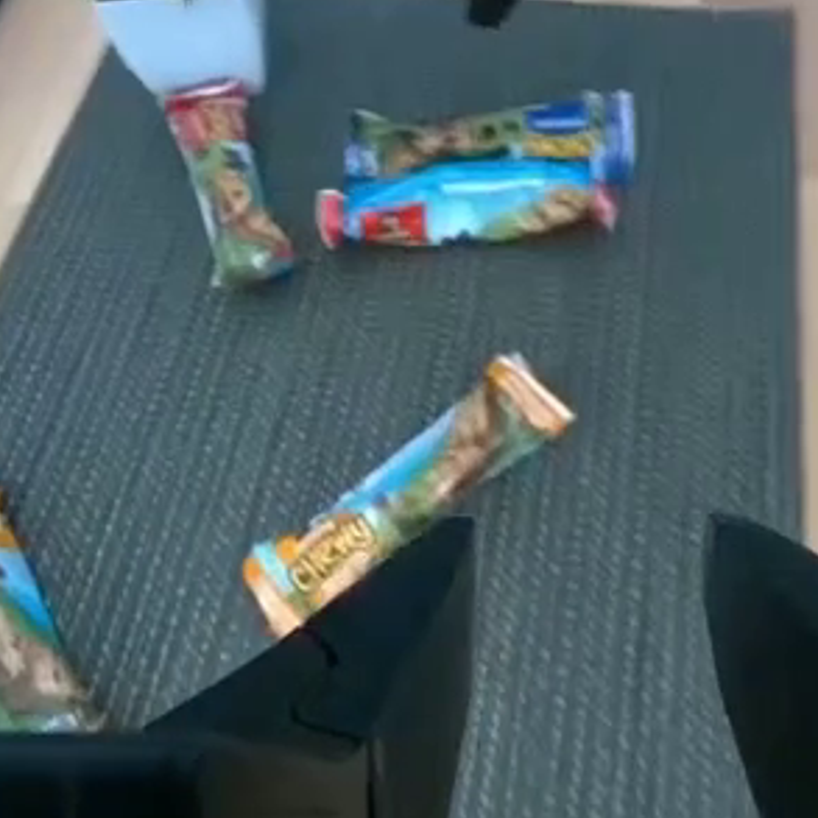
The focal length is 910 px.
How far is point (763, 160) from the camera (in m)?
0.43
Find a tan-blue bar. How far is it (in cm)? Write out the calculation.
Pixel: (403, 492)
Edges: (254, 597), (542, 386)
Apparent span = √((542 - 254)² + (597 - 386)²) = 357 px
Real span ≈ 13.4 cm
Depth = focal length × real span / apparent span = 910 × 13.4 / 357 = 34.2 cm
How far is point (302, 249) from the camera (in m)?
0.41
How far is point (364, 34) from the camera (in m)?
0.48
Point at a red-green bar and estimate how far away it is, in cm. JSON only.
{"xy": [235, 177], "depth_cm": 39.9}
